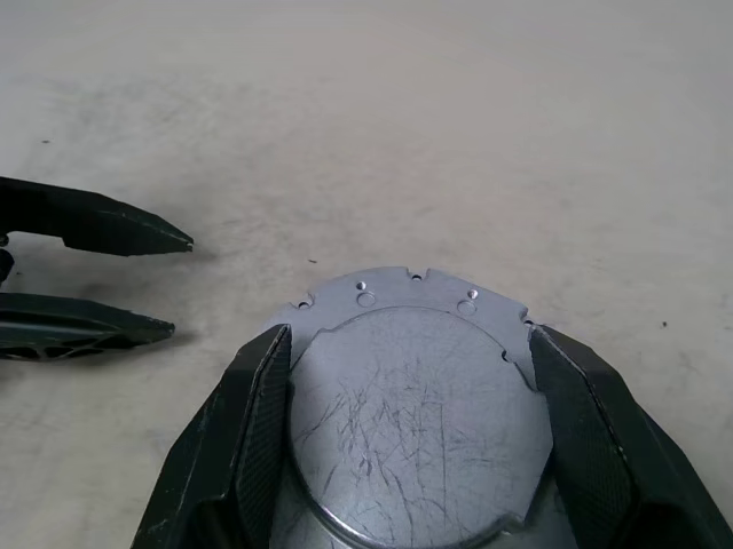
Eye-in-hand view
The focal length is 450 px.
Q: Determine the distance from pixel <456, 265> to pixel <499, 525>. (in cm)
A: 11 cm
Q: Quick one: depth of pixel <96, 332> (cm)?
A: 13 cm
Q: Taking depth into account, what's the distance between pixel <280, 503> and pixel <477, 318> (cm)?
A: 6 cm
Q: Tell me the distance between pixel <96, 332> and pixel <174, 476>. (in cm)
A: 8 cm
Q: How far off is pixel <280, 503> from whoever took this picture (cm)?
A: 8 cm
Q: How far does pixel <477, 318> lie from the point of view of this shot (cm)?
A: 11 cm
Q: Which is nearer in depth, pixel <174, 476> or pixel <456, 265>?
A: pixel <174, 476>
